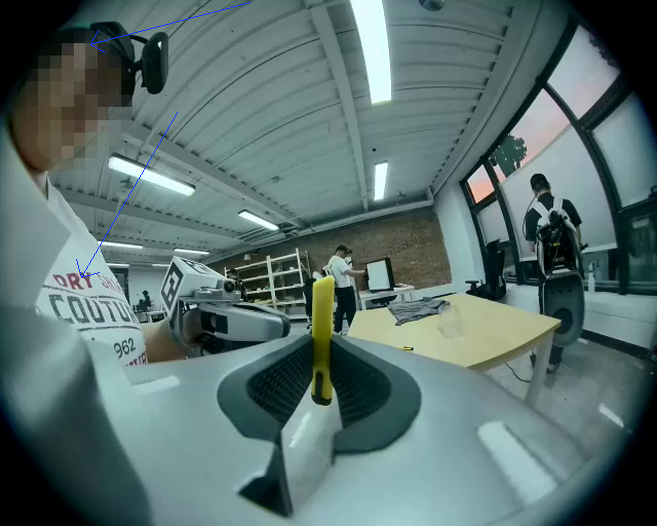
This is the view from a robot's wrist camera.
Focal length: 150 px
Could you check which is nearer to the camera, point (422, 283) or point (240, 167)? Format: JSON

{"estimate": "point (240, 167)"}

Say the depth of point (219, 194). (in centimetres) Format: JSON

{"estimate_cm": 250}

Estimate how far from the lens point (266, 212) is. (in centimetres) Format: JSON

{"estimate_cm": 370}

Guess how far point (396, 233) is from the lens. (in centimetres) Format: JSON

{"estimate_cm": 416}

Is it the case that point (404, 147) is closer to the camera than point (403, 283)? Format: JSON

{"estimate": true}

